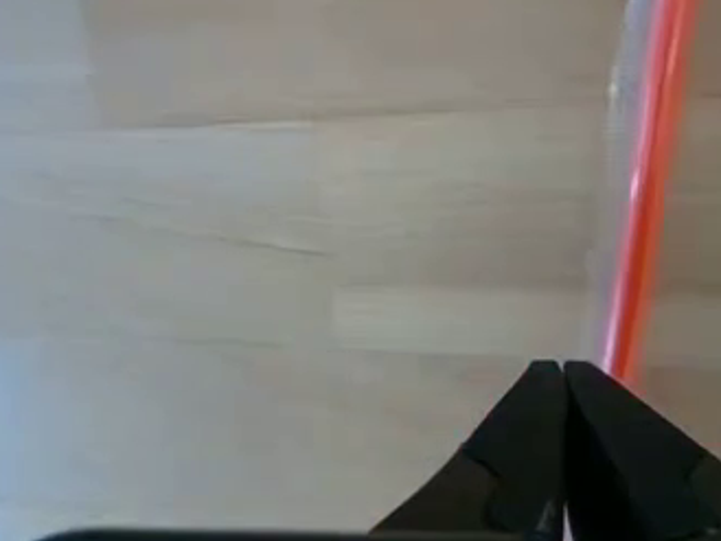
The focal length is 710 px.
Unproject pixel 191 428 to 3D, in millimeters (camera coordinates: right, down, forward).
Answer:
(-39, 38, 179)

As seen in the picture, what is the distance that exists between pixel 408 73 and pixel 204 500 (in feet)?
0.378

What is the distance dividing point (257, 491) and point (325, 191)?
0.246ft

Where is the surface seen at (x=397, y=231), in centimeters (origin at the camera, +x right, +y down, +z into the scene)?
(0.8, -0.8, 14.1)

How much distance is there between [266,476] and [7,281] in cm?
8.4

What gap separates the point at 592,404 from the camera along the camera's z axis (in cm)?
8.3

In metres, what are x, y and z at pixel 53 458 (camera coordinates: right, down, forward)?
(-0.079, 0.050, 0.205)

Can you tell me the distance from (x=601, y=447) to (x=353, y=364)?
3.27 inches

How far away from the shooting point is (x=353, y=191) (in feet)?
0.471

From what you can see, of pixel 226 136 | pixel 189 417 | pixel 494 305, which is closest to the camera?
pixel 494 305

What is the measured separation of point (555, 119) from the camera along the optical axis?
0.121m

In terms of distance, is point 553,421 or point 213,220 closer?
point 553,421

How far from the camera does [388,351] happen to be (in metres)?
0.148

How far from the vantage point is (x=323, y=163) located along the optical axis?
0.477 ft

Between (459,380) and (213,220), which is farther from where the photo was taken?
(213,220)

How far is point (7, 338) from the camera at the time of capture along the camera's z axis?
7.99 inches

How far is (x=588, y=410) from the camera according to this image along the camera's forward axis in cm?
8.2

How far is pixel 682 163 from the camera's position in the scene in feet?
0.366

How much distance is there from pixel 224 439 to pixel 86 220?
0.198ft

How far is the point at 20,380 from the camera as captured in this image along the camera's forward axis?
0.670ft

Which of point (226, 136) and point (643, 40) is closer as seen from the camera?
point (643, 40)

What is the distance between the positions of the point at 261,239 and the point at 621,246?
0.076 metres

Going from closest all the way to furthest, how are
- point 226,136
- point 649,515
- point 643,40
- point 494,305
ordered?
1. point 649,515
2. point 643,40
3. point 494,305
4. point 226,136
